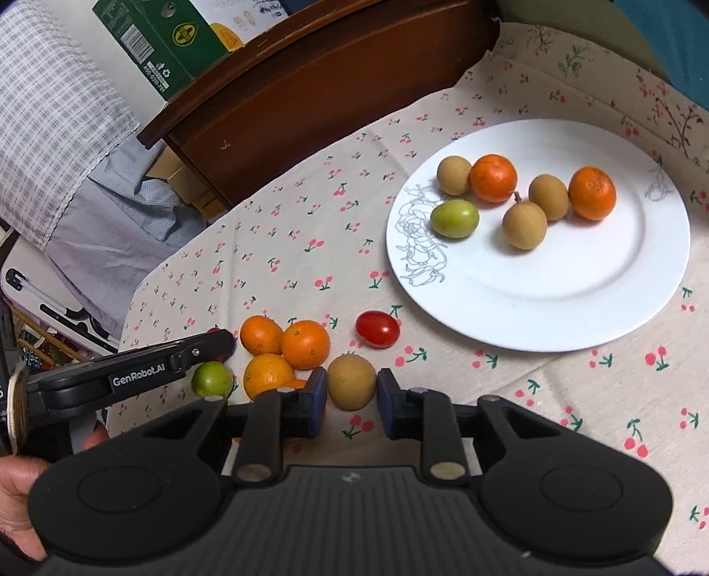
> depth from camera for the spot at (x=96, y=258)
(A) 13.3 cm
(B) 105.6 cm
(C) 26.6 cm
(D) 53.0 cm
(D)
> Find the distance between the white plate located at (x=575, y=319) and the camera.
(A) 12.9 cm
(B) 3.9 cm
(C) 7.1 cm
(A)
> What distance separates the brown longan located at (x=352, y=381) from the camera?
(A) 14.2 cm
(B) 29.7 cm
(A)
> The green fruit located at (x=212, y=379) is how far from the camera?
(A) 20.8 cm
(B) 11.5 cm
(C) 68.3 cm
(D) 37.7 cm
(A)
> For this photo, is the spot at (x=497, y=72) or the spot at (x=426, y=319) closer to the camera?
(A) the spot at (x=497, y=72)
(B) the spot at (x=426, y=319)
(B)
> depth check: the spot at (x=103, y=152) beyond the spot at (x=582, y=213)?
(A) Yes
(B) No
(A)
